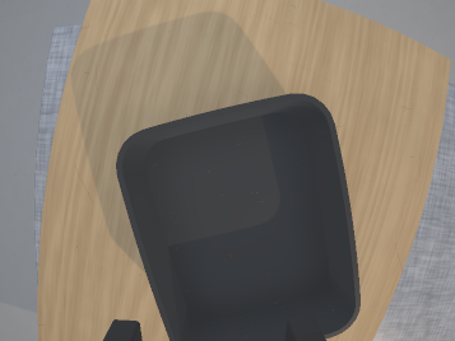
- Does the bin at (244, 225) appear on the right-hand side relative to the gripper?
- yes
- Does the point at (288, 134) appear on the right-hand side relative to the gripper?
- yes
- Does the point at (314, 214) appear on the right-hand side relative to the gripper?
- yes
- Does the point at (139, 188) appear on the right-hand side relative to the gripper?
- no
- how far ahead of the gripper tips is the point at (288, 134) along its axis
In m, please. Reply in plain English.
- Along the tool axis, the point at (288, 134) sits beyond the tool tip by 0.226 metres.
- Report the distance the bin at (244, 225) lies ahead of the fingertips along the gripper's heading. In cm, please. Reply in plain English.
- Ignoring sideways offset, the bin at (244, 225) is ahead of the fingertips along the gripper's axis by 22.5 centimetres.
